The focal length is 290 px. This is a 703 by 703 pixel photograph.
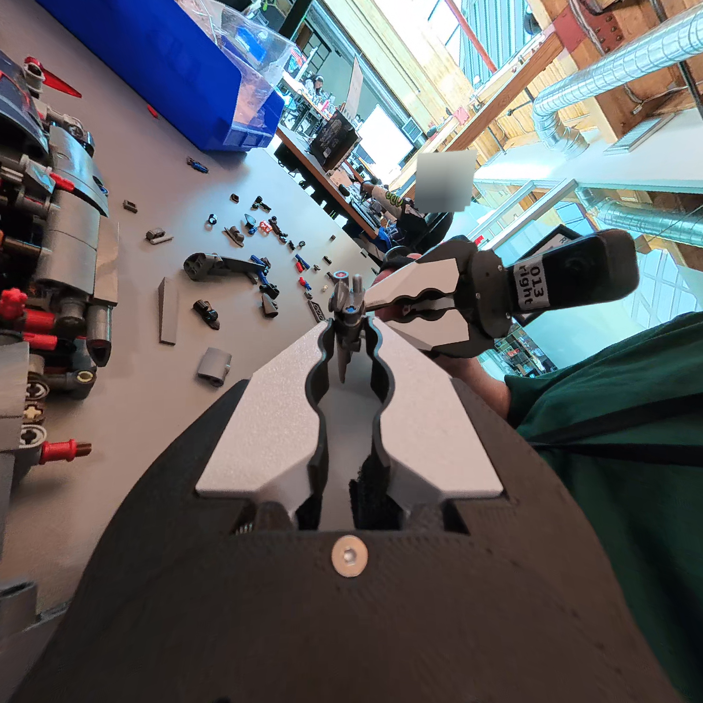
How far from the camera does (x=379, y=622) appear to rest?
0.138 feet

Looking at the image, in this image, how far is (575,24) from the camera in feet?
9.370

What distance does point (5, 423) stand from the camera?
7.0 centimetres

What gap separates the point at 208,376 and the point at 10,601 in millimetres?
119

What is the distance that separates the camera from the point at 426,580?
46 millimetres

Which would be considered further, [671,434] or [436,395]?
[671,434]

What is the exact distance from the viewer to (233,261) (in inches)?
9.63

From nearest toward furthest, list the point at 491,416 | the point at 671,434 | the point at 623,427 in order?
the point at 491,416 < the point at 671,434 < the point at 623,427

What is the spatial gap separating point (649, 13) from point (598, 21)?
378 millimetres

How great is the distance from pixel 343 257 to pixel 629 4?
14.415 feet

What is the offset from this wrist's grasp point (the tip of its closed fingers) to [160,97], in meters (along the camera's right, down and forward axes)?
(-0.227, -0.286, 0.198)

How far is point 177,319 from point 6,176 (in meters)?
0.092

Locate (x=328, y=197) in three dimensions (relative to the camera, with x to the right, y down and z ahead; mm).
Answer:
(-129, -850, 1632)

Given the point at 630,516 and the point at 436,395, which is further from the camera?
the point at 630,516

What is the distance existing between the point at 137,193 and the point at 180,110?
0.206 meters

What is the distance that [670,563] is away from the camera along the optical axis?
6.83 inches

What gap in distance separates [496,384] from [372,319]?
354mm

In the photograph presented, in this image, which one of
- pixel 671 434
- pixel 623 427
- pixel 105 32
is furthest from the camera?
pixel 105 32

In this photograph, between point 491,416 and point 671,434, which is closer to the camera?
point 491,416

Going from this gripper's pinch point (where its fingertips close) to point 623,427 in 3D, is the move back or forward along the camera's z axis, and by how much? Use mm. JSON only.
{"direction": "forward", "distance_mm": 94}

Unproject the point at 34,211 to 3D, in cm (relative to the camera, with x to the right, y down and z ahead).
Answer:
(-11.9, -5.3, 11.1)

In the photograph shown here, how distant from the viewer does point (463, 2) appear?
4.025 metres

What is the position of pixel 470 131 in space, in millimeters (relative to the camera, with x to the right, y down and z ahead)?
(1377, -2545, 3419)

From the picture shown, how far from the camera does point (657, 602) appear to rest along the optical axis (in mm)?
167

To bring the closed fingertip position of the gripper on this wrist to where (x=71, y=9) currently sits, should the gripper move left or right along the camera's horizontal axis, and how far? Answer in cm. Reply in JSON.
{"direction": "left", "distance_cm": 29.7}

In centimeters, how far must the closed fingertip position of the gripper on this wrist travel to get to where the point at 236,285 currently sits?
15.0

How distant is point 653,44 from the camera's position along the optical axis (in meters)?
1.985
